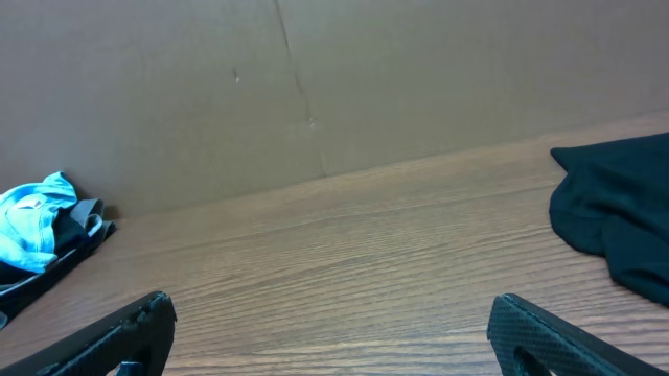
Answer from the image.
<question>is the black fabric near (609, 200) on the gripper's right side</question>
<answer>yes</answer>
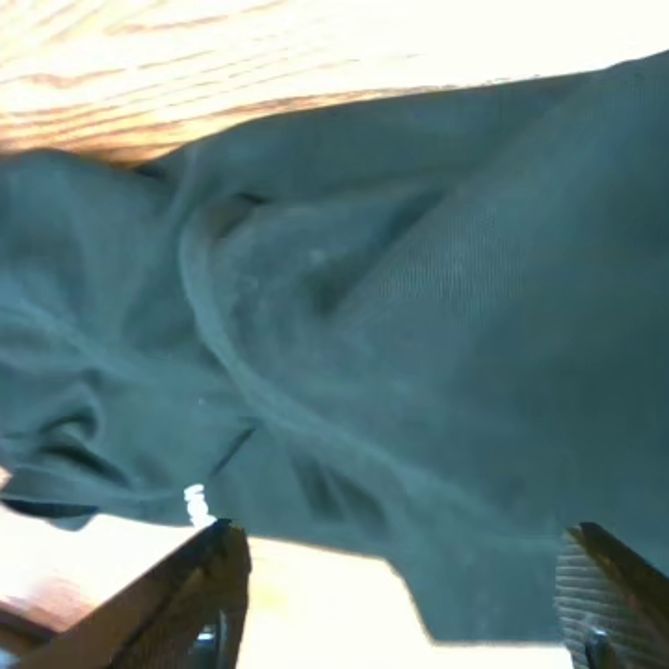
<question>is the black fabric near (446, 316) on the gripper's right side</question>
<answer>yes</answer>
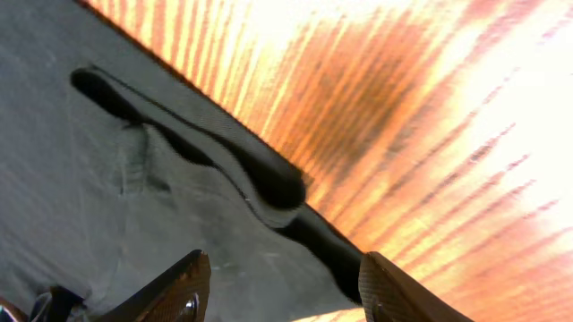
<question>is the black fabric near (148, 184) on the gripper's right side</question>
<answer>no</answer>
